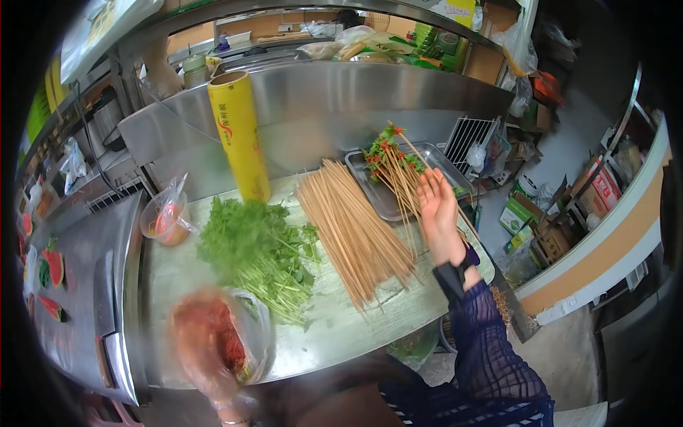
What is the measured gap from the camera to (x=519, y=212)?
1490 mm

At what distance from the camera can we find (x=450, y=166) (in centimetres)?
74.7

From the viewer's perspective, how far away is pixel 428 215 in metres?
0.412

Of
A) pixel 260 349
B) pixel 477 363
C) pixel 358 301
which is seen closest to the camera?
pixel 477 363

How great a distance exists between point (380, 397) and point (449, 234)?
11.42 inches

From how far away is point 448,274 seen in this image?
0.317 meters

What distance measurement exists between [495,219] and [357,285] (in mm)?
1924

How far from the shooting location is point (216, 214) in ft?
1.589

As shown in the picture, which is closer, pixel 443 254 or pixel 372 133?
pixel 443 254

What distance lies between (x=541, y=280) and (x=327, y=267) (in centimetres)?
119.8

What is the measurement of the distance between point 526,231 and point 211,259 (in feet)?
6.434

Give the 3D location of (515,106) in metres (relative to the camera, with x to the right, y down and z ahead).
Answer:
(1.102, -0.709, 0.950)

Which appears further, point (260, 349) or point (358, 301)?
point (358, 301)

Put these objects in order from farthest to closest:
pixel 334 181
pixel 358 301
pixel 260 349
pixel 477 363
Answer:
pixel 334 181 > pixel 358 301 > pixel 260 349 > pixel 477 363

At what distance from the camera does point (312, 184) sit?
63.6 cm

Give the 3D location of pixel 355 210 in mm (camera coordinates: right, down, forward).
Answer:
(26, -15, 576)

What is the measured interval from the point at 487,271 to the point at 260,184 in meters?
0.673

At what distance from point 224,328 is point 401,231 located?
19.07 inches

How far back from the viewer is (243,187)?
0.502 m

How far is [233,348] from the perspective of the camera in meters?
0.325

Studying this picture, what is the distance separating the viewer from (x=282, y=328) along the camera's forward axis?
15.66 inches

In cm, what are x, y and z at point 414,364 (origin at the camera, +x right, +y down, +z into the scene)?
(24.3, 52.5, 61.1)

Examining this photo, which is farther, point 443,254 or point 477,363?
point 443,254
